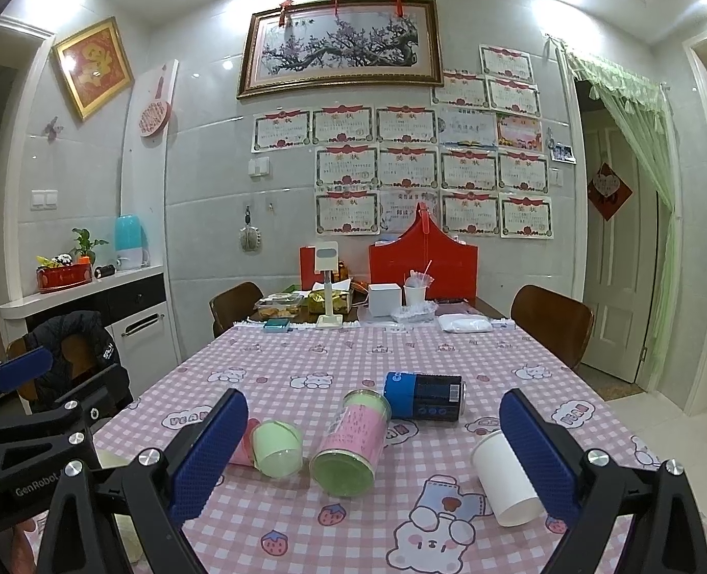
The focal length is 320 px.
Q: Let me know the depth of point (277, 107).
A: 128.6 cm
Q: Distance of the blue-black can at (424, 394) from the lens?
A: 39.9 cm
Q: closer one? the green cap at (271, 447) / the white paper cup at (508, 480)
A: the white paper cup
